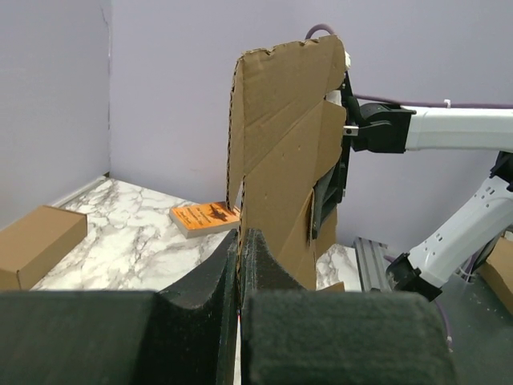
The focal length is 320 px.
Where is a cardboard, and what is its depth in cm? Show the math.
Pixel: (36, 241)
Edges: (15, 223), (54, 264)
Apparent size = sqrt((54 - 15)^2 + (264 - 223)^2) = 57 px
Physical size: about 10.5 cm
Depth = focal length * physical size / apparent size = 320 * 10.5 / 57 = 58.9 cm
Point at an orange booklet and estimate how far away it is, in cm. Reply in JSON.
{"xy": [207, 218], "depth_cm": 77.6}
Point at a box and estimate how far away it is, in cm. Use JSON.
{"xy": [495, 270], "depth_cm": 78.1}
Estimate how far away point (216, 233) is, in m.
0.77
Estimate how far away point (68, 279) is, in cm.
54.4
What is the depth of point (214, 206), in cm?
83.5
